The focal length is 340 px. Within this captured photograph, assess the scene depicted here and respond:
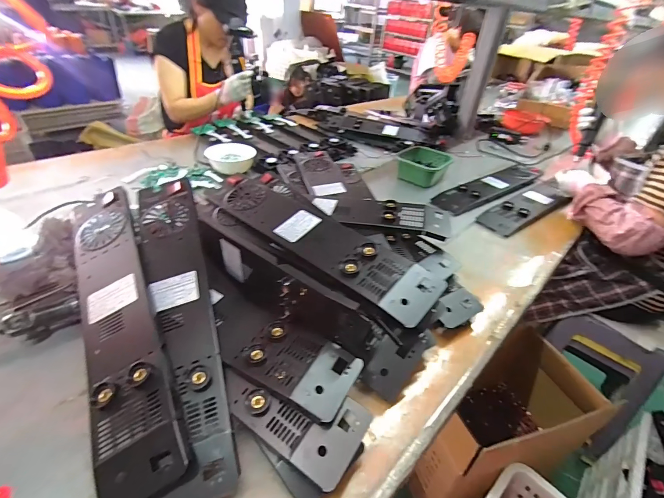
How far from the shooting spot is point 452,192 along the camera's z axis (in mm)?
1027

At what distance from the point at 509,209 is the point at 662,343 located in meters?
0.558

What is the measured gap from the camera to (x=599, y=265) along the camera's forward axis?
94.4cm

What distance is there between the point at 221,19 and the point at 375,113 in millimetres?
798

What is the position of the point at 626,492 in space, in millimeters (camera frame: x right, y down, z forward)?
(712, 589, 816)

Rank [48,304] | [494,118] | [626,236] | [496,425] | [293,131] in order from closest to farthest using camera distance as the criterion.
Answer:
[48,304], [626,236], [496,425], [293,131], [494,118]

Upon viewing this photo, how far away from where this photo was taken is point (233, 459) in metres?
0.369

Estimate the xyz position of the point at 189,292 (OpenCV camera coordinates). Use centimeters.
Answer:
(-20.8, 6.3, 49.4)

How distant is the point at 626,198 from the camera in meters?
0.864

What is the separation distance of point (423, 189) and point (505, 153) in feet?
2.274

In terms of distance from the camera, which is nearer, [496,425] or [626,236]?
[626,236]

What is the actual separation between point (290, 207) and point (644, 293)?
936 millimetres

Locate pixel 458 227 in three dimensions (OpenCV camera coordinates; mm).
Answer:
(332, -57, 886)

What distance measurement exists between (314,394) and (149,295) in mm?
279

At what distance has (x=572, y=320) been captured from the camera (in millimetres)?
1076

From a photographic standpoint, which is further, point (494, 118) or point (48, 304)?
point (494, 118)

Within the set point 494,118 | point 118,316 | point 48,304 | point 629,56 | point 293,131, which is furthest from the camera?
point 494,118

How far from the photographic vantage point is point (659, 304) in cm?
86.8

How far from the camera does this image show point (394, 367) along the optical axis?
0.481 meters

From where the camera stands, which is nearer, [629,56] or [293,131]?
[629,56]

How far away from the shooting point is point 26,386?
54.4cm

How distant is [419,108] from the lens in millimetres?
1685

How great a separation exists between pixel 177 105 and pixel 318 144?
0.637 metres
